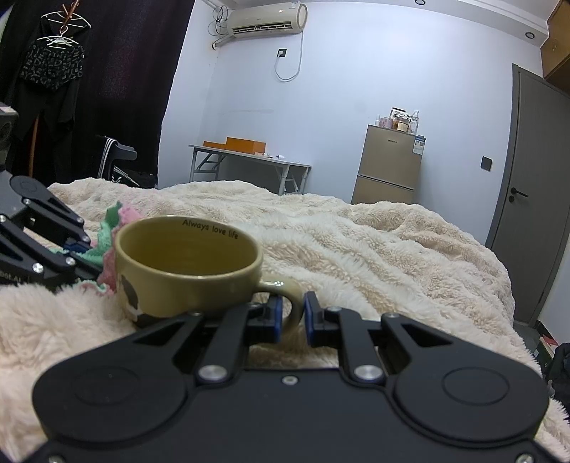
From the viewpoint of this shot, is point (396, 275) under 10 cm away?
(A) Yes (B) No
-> B
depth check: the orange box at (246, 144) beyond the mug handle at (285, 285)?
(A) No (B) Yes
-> B
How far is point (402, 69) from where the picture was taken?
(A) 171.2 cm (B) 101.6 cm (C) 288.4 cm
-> A
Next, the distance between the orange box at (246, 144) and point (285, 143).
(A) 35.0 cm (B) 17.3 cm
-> A
